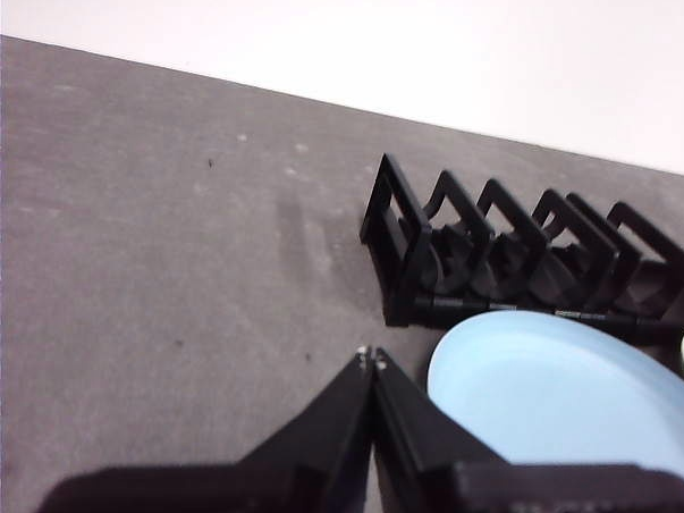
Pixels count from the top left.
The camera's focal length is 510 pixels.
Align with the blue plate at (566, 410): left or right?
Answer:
right
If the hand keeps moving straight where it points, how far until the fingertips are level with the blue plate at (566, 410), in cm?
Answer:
approx. 16 centimetres
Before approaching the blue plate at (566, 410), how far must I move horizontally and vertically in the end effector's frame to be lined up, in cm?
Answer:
right 13 centimetres, down 13 centimetres
